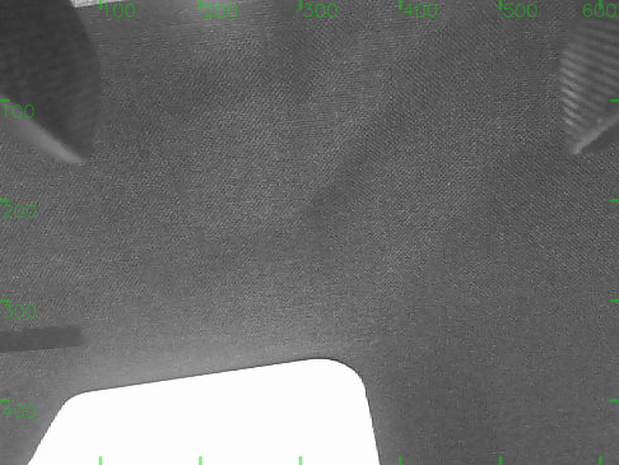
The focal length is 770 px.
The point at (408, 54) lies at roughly 297 mm from the camera.
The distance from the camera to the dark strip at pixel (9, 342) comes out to 389 mm.
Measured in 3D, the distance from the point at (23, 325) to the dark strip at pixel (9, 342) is 14 mm.
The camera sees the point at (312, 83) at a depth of 306 mm.
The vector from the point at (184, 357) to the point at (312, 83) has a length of 158 mm.
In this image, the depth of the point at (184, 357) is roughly 386 mm.
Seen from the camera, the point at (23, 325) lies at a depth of 383 mm.
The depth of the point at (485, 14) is 287 mm.
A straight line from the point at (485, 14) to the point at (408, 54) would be 31 mm long.
